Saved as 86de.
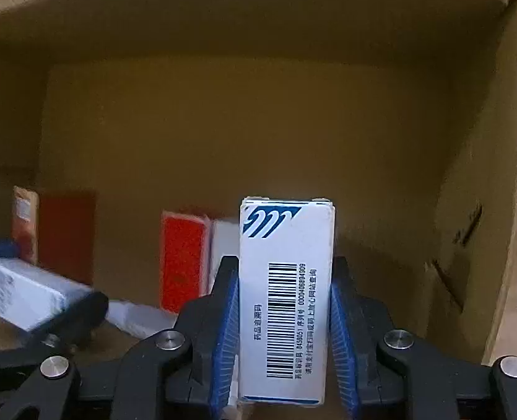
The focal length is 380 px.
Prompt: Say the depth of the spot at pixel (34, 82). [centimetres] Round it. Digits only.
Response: 22

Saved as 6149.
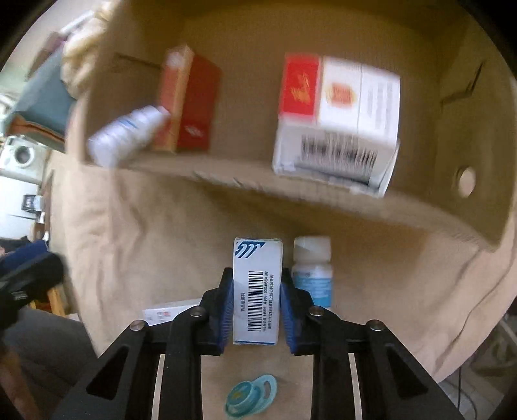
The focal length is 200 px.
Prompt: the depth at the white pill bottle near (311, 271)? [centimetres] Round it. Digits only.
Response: 12

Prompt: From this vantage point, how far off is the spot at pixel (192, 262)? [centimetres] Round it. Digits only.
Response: 14

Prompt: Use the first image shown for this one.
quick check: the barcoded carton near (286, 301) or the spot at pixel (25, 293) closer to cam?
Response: barcoded carton near (286, 301)

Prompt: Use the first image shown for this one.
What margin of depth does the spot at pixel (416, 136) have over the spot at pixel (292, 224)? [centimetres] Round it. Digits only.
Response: 5

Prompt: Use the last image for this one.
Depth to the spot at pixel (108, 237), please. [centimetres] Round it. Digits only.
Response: 17

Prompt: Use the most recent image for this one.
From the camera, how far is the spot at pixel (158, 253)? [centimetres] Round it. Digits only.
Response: 15

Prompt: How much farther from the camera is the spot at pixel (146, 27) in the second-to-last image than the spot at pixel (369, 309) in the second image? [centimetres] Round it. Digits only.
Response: 3

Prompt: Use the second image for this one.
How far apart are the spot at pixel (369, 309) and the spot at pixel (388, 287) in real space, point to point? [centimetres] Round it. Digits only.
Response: 2

